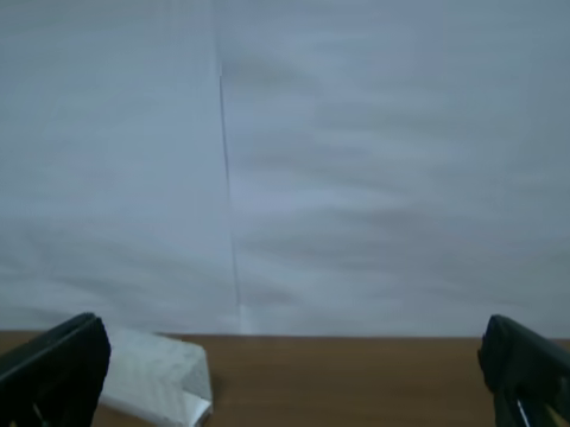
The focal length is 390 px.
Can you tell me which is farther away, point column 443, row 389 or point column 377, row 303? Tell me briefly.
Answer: Point column 377, row 303 is more distant.
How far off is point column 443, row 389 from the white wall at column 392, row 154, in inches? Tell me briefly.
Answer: Around 13.0 inches.
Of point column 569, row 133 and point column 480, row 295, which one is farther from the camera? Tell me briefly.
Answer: Point column 480, row 295, I'd say.
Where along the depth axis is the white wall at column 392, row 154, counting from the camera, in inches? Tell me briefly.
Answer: It's about 21.8 inches away.
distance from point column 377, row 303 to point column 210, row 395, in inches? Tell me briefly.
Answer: It comes to 11.3 inches.
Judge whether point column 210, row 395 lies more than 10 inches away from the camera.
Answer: Yes
